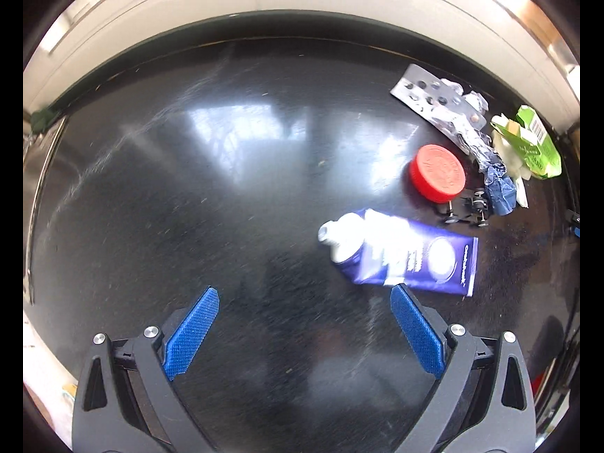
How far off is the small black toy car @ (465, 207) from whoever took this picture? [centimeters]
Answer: In this image, the depth of the small black toy car @ (465, 207) is roughly 18.9 cm.
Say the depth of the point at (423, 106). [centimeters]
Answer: From the lens, the point at (423, 106) is about 20.6 cm away.
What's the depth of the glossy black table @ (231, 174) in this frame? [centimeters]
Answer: The camera depth at the glossy black table @ (231, 174) is 19.0 cm.
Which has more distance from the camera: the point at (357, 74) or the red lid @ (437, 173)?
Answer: Out of the red lid @ (437, 173) and the point at (357, 74), the one further from the camera is the point at (357, 74).
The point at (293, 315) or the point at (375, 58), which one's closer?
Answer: Of the point at (375, 58) and the point at (293, 315), the shallower in depth is the point at (293, 315).
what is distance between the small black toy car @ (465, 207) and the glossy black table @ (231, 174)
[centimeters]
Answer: The direct distance between the small black toy car @ (465, 207) and the glossy black table @ (231, 174) works out to 25.0 cm.
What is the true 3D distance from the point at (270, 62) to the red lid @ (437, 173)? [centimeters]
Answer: The Euclidean distance from the point at (270, 62) to the red lid @ (437, 173) measures 24.2 cm.
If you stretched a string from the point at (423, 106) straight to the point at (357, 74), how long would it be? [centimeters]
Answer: The point at (423, 106) and the point at (357, 74) are 9.2 cm apart.
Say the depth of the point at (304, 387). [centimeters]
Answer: From where the picture was taken, the point at (304, 387) is about 15.6 cm away.
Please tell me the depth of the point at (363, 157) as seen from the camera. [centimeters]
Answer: The point at (363, 157) sits 19.6 cm from the camera.
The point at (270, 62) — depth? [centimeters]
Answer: Seen from the camera, the point at (270, 62) lies at a depth of 22.0 cm.
